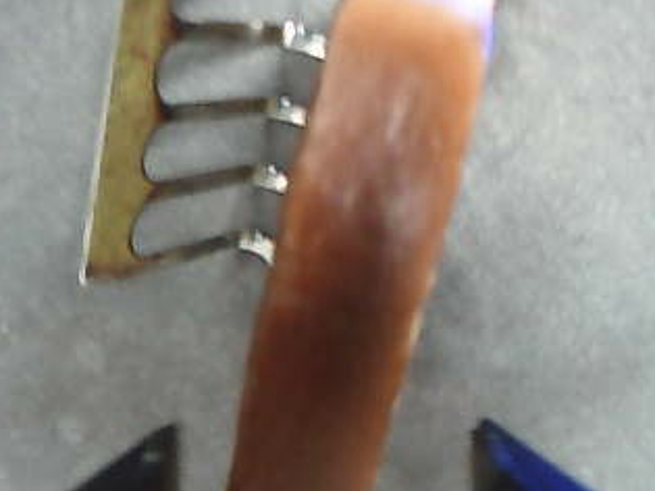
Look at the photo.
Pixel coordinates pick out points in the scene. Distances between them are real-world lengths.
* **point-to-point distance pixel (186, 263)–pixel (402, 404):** 7.4 centimetres
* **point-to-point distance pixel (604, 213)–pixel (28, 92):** 16.6 centimetres
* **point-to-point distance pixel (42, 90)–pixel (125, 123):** 8.0 centimetres
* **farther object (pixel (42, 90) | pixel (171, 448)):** Pixel (42, 90)
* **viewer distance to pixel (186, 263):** 27.4 centimetres
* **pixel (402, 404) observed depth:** 26.4 centimetres
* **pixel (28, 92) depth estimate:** 27.8 centimetres
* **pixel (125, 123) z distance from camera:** 20.9 centimetres
